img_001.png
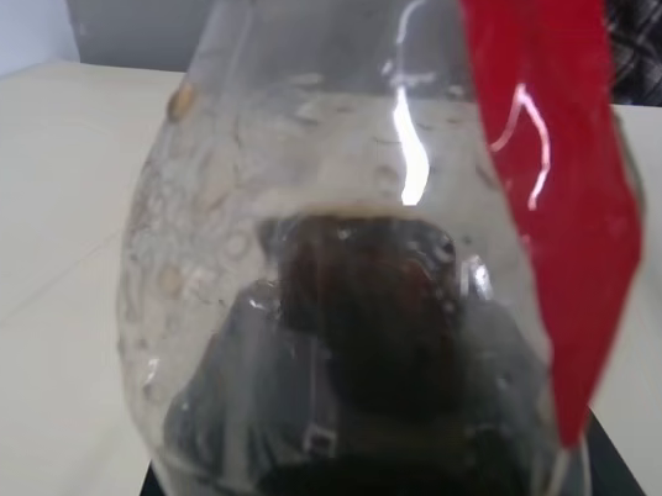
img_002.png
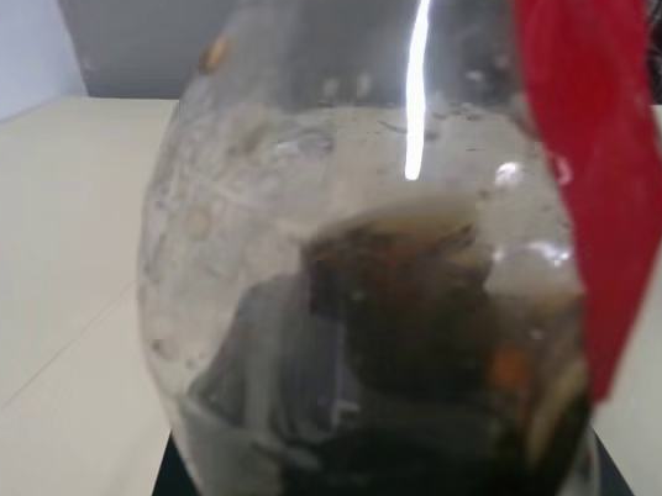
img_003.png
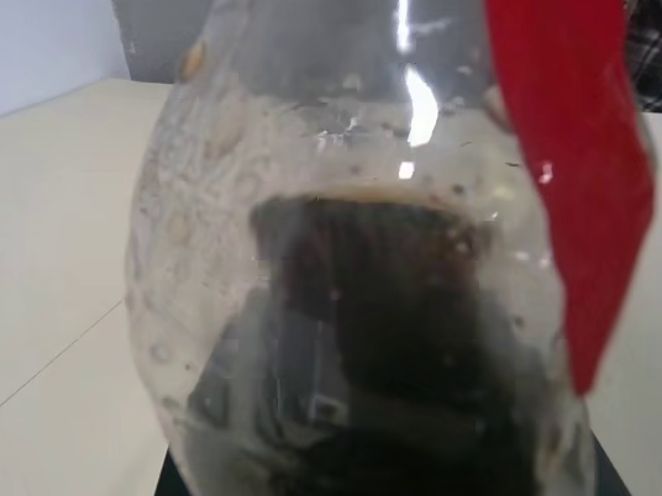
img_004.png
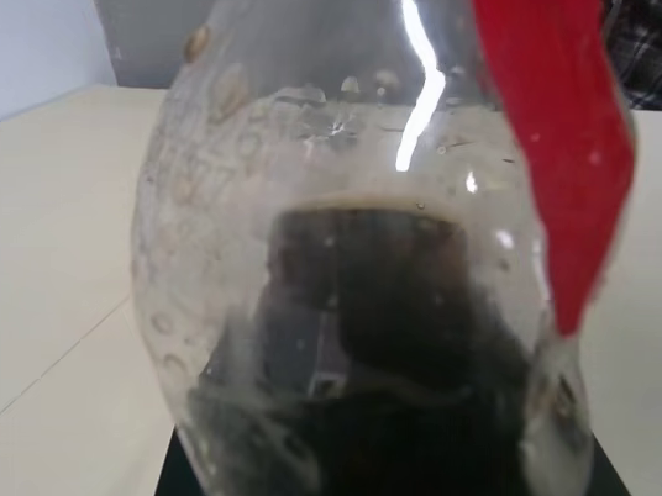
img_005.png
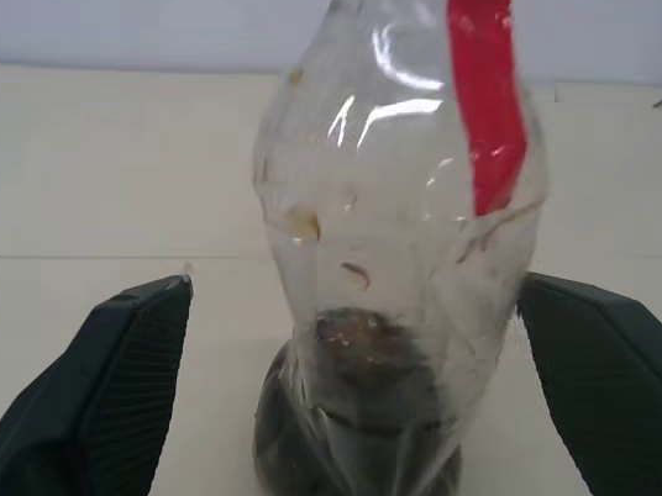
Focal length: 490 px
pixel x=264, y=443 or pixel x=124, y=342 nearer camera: Pixel x=124, y=342
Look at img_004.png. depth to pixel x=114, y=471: 18.4 centimeters
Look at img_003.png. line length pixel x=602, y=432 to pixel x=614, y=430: 0.4 centimeters
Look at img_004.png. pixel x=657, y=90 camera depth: 71.2 centimeters
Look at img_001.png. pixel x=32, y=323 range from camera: 22.8 centimeters
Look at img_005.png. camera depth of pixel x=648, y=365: 6.5 centimeters
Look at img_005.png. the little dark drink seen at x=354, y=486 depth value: 11.6 centimeters
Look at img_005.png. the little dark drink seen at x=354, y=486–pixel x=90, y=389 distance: 7.6 centimeters
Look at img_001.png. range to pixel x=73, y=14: 70.6 centimeters
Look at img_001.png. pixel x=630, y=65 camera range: 70.9 centimeters
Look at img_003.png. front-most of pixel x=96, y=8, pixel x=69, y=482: Pixel x=69, y=482
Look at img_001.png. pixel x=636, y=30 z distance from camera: 69.3 centimeters
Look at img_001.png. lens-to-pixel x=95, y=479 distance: 16.3 centimeters
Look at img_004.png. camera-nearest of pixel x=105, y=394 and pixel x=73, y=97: Pixel x=105, y=394
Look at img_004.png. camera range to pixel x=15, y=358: 23.9 centimeters
